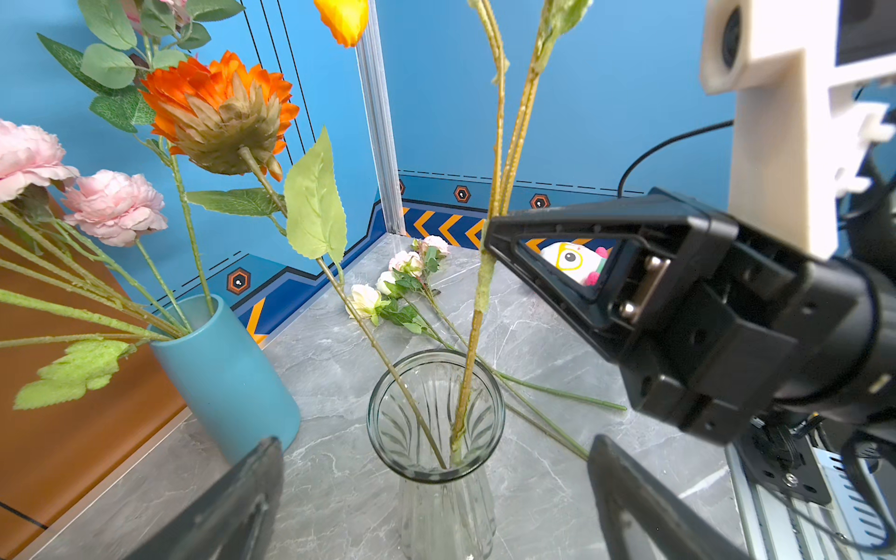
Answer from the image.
The orange flower at pixel 217,112: lateral and vertical shift needed to align the TCP?
[A] left 13.5 cm, then down 8.4 cm
[B] right 13.5 cm, then up 8.4 cm
[C] left 13.5 cm, then up 8.4 cm
[D] right 13.5 cm, then down 8.4 cm
-> C
If the gripper moves 7 cm in the direction it points, is it still short of the orange flower at pixel 217,112, or not?
[A] Yes
[B] No
-> A
